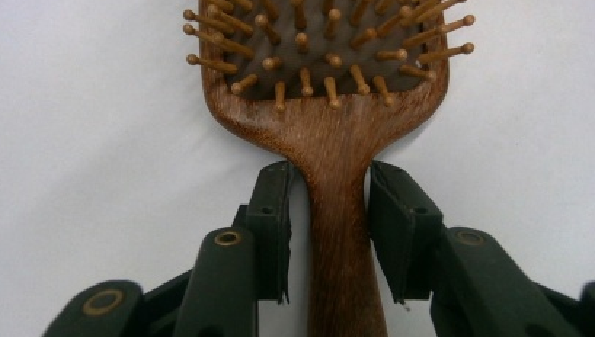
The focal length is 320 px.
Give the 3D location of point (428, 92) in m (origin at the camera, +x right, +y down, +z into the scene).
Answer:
(0.039, -0.023, 0.093)

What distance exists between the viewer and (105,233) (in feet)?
0.360

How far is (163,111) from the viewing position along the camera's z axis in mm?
117

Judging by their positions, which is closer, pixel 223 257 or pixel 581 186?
pixel 223 257

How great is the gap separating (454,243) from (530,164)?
7.4cm

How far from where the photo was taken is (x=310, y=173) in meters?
0.090

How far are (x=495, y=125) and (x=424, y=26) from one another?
5.1 cm

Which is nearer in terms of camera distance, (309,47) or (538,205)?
(309,47)

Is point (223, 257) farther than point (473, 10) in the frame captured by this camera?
No

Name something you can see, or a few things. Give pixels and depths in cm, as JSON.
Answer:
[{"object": "brown wooden paddle hairbrush", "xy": [332, 105], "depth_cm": 8.8}]

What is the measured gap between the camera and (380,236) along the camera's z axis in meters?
0.084

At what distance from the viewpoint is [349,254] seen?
0.085 meters

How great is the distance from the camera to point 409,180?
0.269ft

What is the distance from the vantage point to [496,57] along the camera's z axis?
12.0 centimetres

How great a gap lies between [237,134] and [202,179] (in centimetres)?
2.8

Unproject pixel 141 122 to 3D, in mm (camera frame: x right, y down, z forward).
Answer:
(-57, -17, 116)

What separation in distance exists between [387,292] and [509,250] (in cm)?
4.7

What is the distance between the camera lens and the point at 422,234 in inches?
2.70
